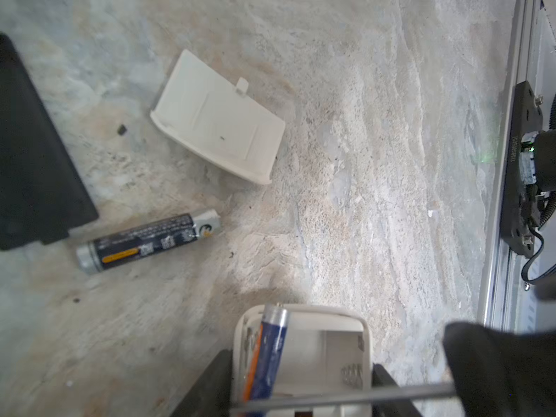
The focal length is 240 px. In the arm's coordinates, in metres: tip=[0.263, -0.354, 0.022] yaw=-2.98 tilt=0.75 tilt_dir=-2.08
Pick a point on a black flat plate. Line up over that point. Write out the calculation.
Black flat plate: pixel (14, 148)
Going straight down, the gripper lands at: (271, 348)
Error right in the picture ≈ -0.085 m
Error up in the picture ≈ 0.069 m
Picture right, in the arm's axes = (cos(yaw), sin(yaw)) = (cos(-2.98), sin(-2.98)) = (-0.987, -0.161)
Picture up, in the arm's axes = (-sin(yaw), cos(yaw)) = (0.161, -0.987)
Move = error right · picture right + error up · picture up = -0.085 · (-0.987, -0.161) + 0.069 · (0.161, -0.987) = (0.095, -0.054) m
Target = tip + move = (0.263, -0.354) + (0.095, -0.054) = (0.358, -0.408) m
Length of the move = √(0.095² + (-0.054)²) = 0.109 m
Lined up to begin with (within 0.02 m)? 0.109 ≥ 0.02, so no
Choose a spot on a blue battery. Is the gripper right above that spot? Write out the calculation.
Blue battery: pixel (269, 360)
Going straight down, the gripper lands at: (271, 348)
Error right in the picture ≈ -0.016 m
Error up in the picture ≈ 0.009 m, ignoring height (the point only appears below the landing spot because of the viewpoint)
Picture right, in the arm's axes = (cos(yaw), sin(yaw)) = (cos(-2.98), sin(-2.98)) = (-0.987, -0.161)
Picture up, in the arm's axes = (-sin(yaw), cos(yaw)) = (0.161, -0.987)
Move = error right · picture right + error up · picture up = -0.016 · (-0.987, -0.161) + 0.009 · (0.161, -0.987) = (0.017, -0.006) m
Target = tip + move = (0.263, -0.354) + (0.017, -0.006) = (0.280, -0.360) m
Length of the move = √(0.017² + (-0.006)²) = 0.018 m
Lined up (within 0.02 m)? 0.018 < 0.02, so yes
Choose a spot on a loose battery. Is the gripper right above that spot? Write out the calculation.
Loose battery: pixel (150, 240)
Going straight down, the gripper lands at: (271, 348)
Error right in the picture ≈ -0.049 m
Error up in the picture ≈ 0.045 m
Picture right, in the arm's axes = (cos(yaw), sin(yaw)) = (cos(-2.98), sin(-2.98)) = (-0.987, -0.161)
Picture up, in the arm's axes = (-sin(yaw), cos(yaw)) = (0.161, -0.987)
Move = error right · picture right + error up · picture up = -0.049 · (-0.987, -0.161) + 0.045 · (0.161, -0.987) = (0.056, -0.037) m
Target = tip + move = (0.263, -0.354) + (0.056, -0.037) = (0.319, -0.391) m
Length of the move = √(0.056² + (-0.037)²) = 0.067 m
Lined up (within 0.02 m)? 0.067 ≥ 0.02, so no
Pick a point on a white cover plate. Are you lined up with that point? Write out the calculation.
White cover plate: pixel (219, 117)
Going straight down, the gripper lands at: (271, 348)
Error right in the picture ≈ -0.027 m
Error up in the picture ≈ 0.094 m
Picture right, in the arm's axes = (cos(yaw), sin(yaw)) = (cos(-2.98), sin(-2.98)) = (-0.987, -0.161)
Picture up, in the arm's axes = (-sin(yaw), cos(yaw)) = (0.161, -0.987)
Move = error right · picture right + error up · picture up = -0.027 · (-0.987, -0.161) + 0.094 · (0.161, -0.987) = (0.042, -0.088) m
Target = tip + move = (0.263, -0.354) + (0.042, -0.088) = (0.305, -0.442) m
Length of the move = √(0.042² + (-0.088)²) = 0.098 m
Lined up (within 0.02 m)? 0.098 ≥ 0.02, so no
